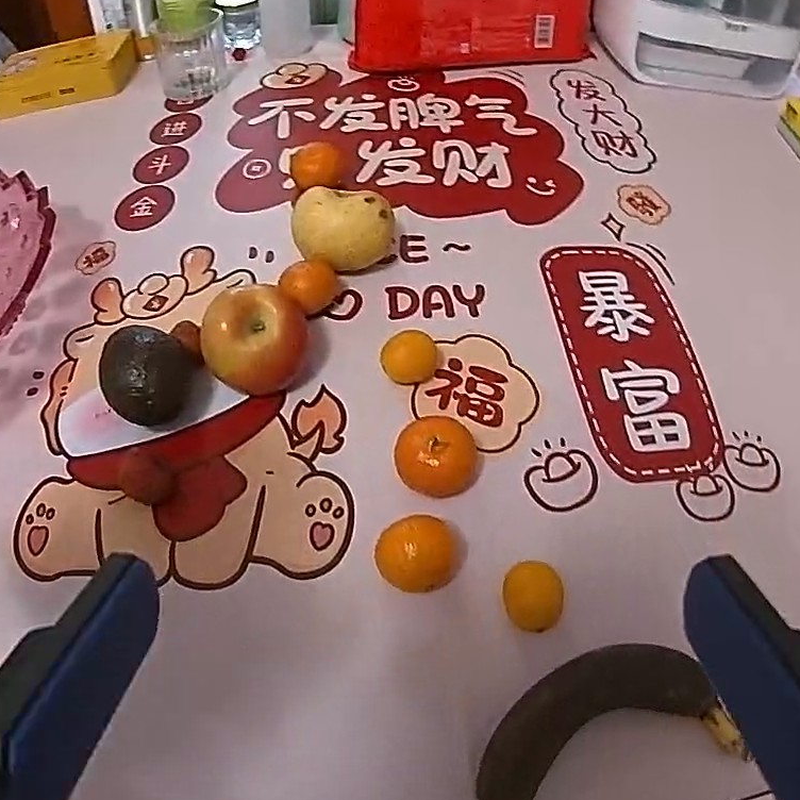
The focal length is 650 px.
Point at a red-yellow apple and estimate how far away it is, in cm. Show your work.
Location: (250, 329)
Endpoints: (253, 285), (253, 395)
Size in the image = 395 - 285 = 110 px
Actual size ≈ 6.4 cm
Depth = focal length * actual size / size in the image = 650 * 6.4 / 110 = 37.8 cm
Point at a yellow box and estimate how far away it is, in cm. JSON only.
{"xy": [85, 69], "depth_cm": 61.5}
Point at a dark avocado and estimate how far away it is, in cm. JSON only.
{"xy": [150, 372], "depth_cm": 34.8}
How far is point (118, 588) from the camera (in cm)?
9.7
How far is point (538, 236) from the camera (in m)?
0.50
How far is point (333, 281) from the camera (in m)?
0.43
